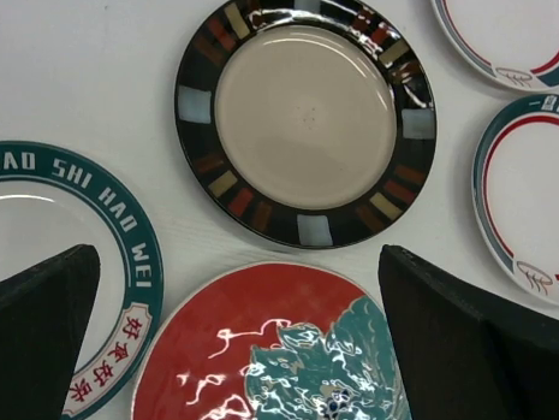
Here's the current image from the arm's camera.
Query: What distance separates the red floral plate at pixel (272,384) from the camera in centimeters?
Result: Judging by eye, the red floral plate at pixel (272,384) is 35.2 centimeters from the camera.
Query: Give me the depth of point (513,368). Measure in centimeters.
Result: From where the picture was taken, point (513,368) is about 7.5 centimeters away.
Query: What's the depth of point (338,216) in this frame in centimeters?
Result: Measured from the camera, point (338,216) is 37.9 centimeters away.
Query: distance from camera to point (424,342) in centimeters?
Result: In camera coordinates, point (424,342) has a depth of 11.4 centimeters.
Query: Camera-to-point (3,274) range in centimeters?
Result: The distance between the camera and point (3,274) comes out to 31.2 centimeters.
